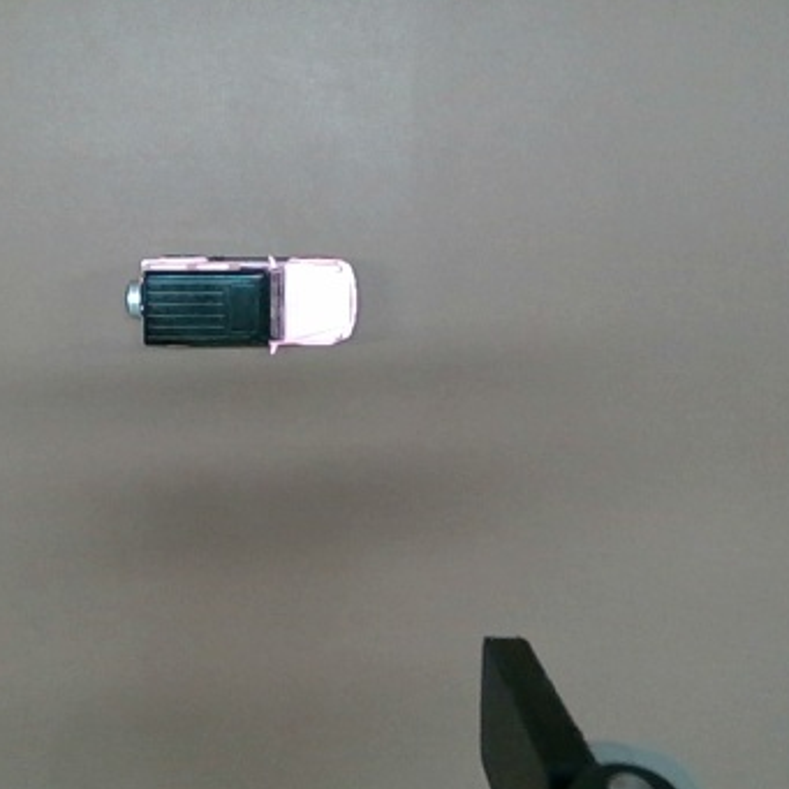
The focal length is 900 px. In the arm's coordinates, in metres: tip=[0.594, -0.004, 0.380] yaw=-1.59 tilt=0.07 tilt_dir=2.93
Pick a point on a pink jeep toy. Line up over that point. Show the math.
Pink jeep toy: at (246, 301)
Going straight down, the gripper lands at: (266, 332)
Error right in the picture ~ -0.011 m
Error up in the picture ~ 0.018 m
Picture right, in the arm's axes = (cos(yaw), sin(yaw)) = (cos(-1.59), sin(-1.59)) = (-0.019, -1.000)
Picture up, in the arm's axes = (-sin(yaw), cos(yaw)) = (1.000, -0.019)
Move = error right * picture right + error up * picture up = -0.011 * (-0.019, -1.000) + 0.018 * (1.000, -0.019) = (0.018, 0.011) m
Target = tip + move = (0.594, -0.004) + (0.018, 0.011) = (0.612, 0.007) m
Distance to move = sqrt(0.018**2 + 0.011**2) = 0.021 m
Already lined up (within 0.02 m)? 0.021 >= 0.02, so no
